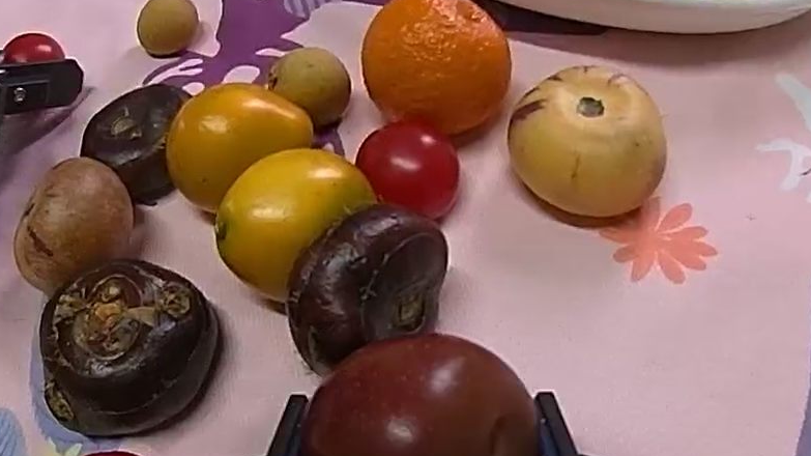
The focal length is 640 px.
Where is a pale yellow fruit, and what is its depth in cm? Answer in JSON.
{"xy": [586, 137], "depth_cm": 16.2}
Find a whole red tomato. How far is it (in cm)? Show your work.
Location: (408, 161)
Edge pixels: (360, 146), (458, 182)
Apparent size = √((458 − 360)² + (182 − 146)²) = 104 px
Real size ≈ 2.9 cm
Distance from the camera = focal length × real size / apparent size = 640 × 2.9 / 104 = 17.8 cm
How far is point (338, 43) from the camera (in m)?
0.232
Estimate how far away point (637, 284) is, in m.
0.165
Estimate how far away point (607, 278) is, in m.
0.167
